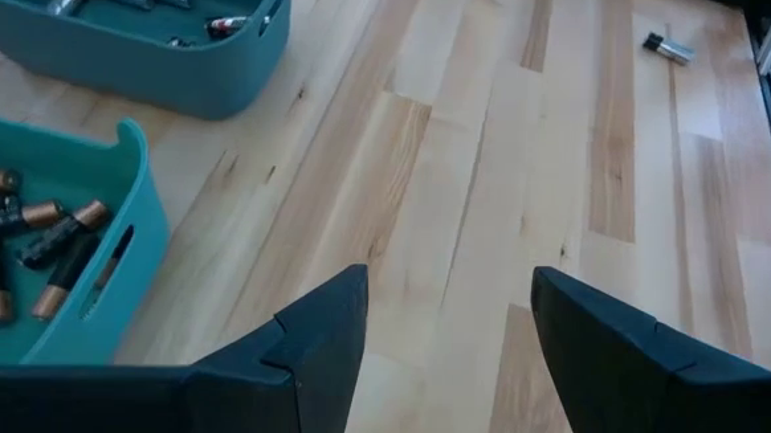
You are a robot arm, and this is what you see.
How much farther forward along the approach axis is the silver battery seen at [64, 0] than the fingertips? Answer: The silver battery seen at [64, 0]: 266 millimeters.
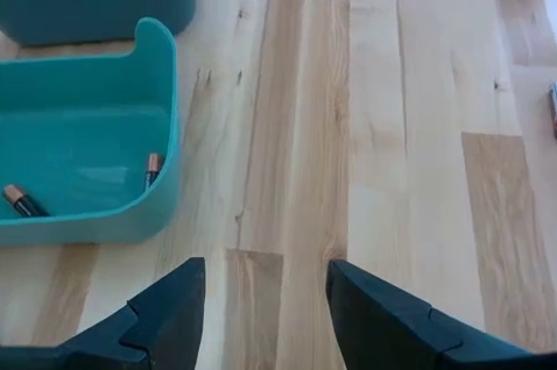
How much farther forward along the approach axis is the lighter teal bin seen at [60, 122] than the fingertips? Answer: The lighter teal bin seen at [60, 122]: 220 millimeters.
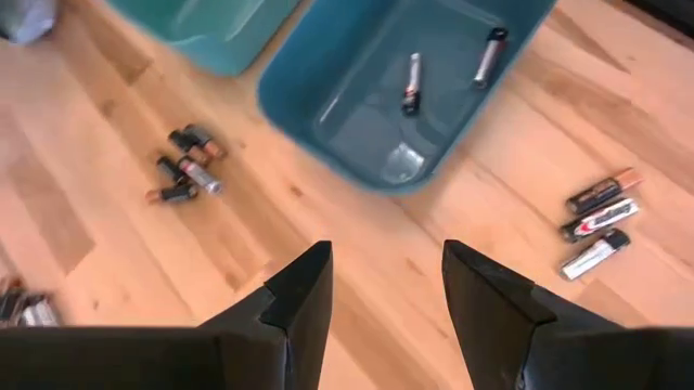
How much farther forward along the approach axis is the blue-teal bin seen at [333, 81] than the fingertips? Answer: The blue-teal bin seen at [333, 81]: 242 millimeters.
